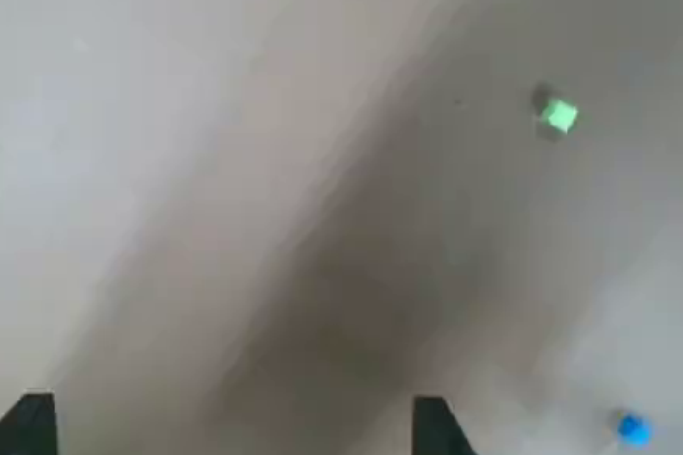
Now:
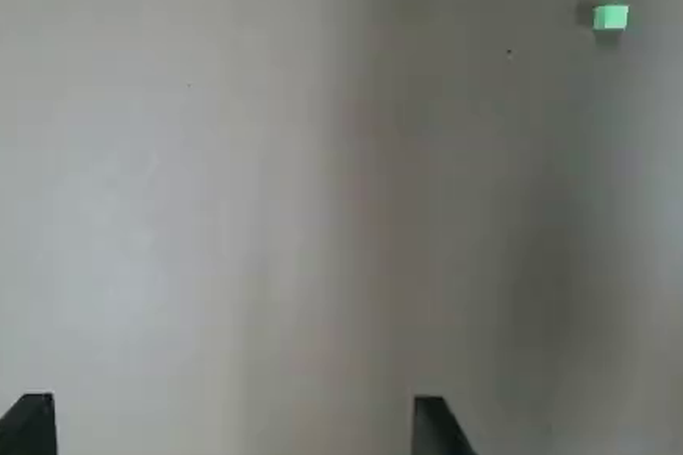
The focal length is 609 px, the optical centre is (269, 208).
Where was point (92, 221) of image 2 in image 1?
out of view
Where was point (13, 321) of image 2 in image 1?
out of view
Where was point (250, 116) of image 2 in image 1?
[189, 53]
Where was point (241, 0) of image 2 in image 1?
out of view
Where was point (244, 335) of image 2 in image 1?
[106, 260]
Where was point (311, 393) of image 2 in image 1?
[150, 338]
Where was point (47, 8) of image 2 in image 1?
out of view
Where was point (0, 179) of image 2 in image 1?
out of view
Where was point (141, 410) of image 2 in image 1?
out of view
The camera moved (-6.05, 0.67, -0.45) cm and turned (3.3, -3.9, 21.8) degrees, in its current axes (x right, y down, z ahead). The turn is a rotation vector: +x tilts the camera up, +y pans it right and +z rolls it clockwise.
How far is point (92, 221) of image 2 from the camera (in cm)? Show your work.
Same point in image 1: out of view, so can't triangulate
Depth ≈ 59.7 cm
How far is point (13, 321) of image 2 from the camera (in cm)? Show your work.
Same point in image 1: out of view, so can't triangulate
Depth ≈ 61.5 cm
